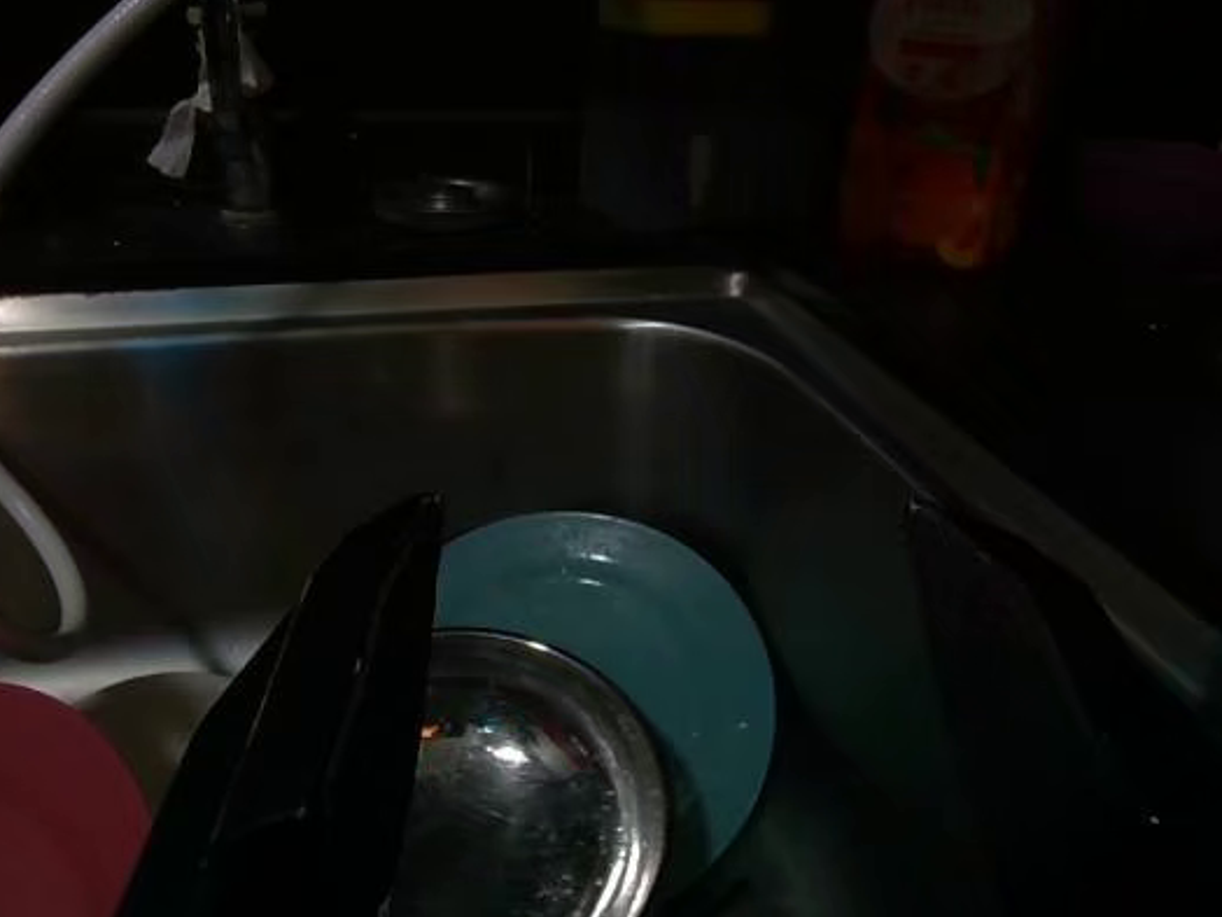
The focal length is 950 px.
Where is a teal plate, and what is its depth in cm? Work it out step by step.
Position in the image: (647, 607)
Edges: (496, 520), (764, 776)
Size in the image = sqrt((764 - 496)^2 + (776 - 520)^2) = 371 px
True size ≈ 18.8 cm
Depth = focal length * true size / size in the image = 950 * 18.8 / 371 = 48.1 cm
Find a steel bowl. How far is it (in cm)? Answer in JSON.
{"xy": [521, 773], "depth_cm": 38.6}
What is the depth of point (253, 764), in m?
0.07
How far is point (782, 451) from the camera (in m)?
0.45
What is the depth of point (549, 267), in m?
0.50
